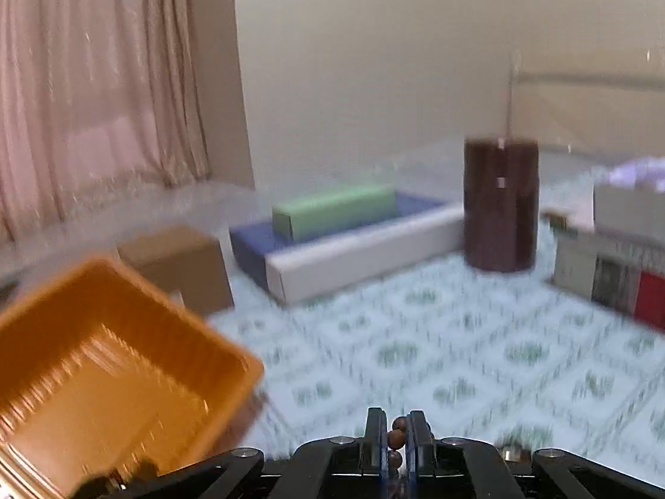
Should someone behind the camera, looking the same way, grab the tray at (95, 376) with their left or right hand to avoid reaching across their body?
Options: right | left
left
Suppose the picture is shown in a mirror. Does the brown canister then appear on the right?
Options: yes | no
no
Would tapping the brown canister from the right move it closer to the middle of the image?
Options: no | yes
yes
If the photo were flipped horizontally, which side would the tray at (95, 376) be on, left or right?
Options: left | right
right
